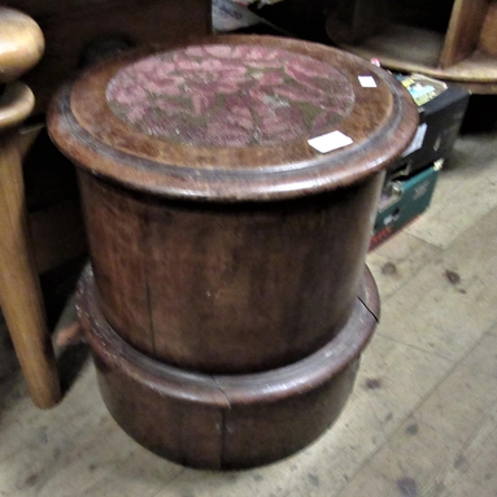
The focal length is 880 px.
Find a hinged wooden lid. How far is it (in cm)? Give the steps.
Pixel: (234, 118)
Endpoints: (49, 121), (415, 116)
Size in the image = sqrt((415 - 49)^2 + (121 - 116)^2) = 366 px
Physical size ≈ 41.5 cm
Distance from the camera = focal length * physical size / size in the image = 880 * 41.5 / 366 = 99.8 cm
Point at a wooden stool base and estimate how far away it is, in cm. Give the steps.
Pixel: (225, 399)
Endpoints: (103, 396), (349, 391)
Size in the image = sqrt((349 - 103)^2 + (396 - 391)^2) = 246 px
Physical size ≈ 32.8 cm
Distance from the camera = focal length * physical size / size in the image = 880 * 32.8 / 246 = 117.3 cm
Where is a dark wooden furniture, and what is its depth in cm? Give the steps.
Pixel: (229, 234)
Endpoints: (213, 463), (244, 39)
Size in the image = sqrt((244 - 213)^2 + (463 - 39)^2) = 425 px
Physical size ≈ 49.9 cm
Distance from the camera = focal length * physical size / size in the image = 880 * 49.9 / 425 = 103.3 cm
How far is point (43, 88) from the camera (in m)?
1.238
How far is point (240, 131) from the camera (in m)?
0.978
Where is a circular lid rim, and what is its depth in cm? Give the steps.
Pixel: (243, 175)
Endpoints: (66, 155), (409, 142)
Size in the image = sqrt((409 - 66)^2 + (155 - 142)^2) = 343 px
Physical size ≈ 36.2 cm
Distance from the camera = focal length * physical size / size in the image = 880 * 36.2 / 343 = 92.9 cm
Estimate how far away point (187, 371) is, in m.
1.123
